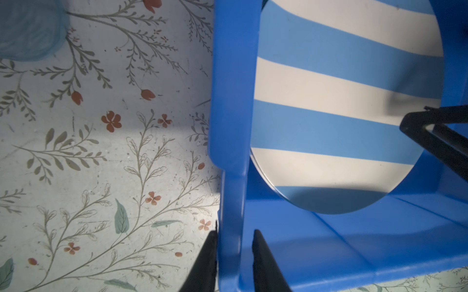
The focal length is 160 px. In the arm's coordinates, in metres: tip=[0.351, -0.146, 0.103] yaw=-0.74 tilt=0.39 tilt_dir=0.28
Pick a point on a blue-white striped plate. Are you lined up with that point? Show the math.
Blue-white striped plate: at (350, 62)
Where the gripper would land: (233, 240)
Offset right in the image ≈ 0.113 m
Offset up in the image ≈ 0.110 m
Image right, in the arm's axes = (cos(yaw), sin(yaw)) = (cos(-0.74), sin(-0.74)) = (0.738, -0.674)
Image up, in the arm's axes = (-sin(yaw), cos(yaw)) = (0.674, 0.738)
Move = offset right × image right + offset up × image up = 0.113 × (0.738, -0.674) + 0.110 × (0.674, 0.738) = (0.158, 0.005) m
Goal = tip + move = (0.351, -0.146) + (0.158, 0.005) = (0.509, -0.141) m
Length of the move = √(0.158² + 0.005²) = 0.158 m
Lined up (within 0.02 m)? 0.158 ≥ 0.02, so no
